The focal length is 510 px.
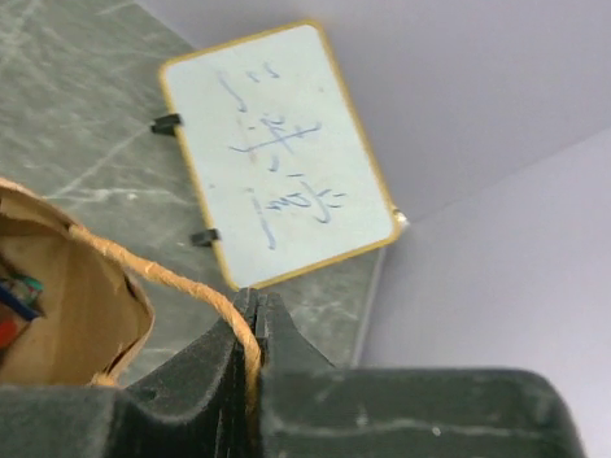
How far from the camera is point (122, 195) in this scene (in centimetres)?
55.8

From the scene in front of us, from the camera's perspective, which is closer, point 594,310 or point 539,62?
point 594,310

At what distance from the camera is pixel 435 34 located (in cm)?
60.4

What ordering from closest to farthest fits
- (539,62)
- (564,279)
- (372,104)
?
(564,279) < (539,62) < (372,104)

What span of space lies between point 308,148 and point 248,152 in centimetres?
7.1

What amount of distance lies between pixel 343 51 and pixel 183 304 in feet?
1.228

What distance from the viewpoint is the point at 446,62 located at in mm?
627

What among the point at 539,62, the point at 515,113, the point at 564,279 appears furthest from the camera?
the point at 515,113

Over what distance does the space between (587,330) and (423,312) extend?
0.228 meters

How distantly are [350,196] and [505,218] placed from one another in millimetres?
215

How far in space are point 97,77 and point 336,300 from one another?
1.348 ft

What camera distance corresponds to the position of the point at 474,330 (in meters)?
0.597

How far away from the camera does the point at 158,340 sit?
526 millimetres

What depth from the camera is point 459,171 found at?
74.1 centimetres

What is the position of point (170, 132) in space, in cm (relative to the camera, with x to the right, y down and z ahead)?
(-16.4, -11.7, 61.3)

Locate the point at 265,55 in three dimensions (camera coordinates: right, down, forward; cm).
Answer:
(-5.0, -21.4, 63.0)

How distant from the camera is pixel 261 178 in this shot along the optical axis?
1.965ft

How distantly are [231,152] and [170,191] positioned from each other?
8.6cm

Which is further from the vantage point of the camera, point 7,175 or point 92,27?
point 92,27

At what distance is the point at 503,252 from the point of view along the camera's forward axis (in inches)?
24.99

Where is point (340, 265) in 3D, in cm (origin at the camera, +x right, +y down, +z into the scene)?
(4.8, 5.1, 71.7)

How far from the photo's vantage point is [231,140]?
604 millimetres

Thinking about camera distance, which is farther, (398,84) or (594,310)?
(398,84)
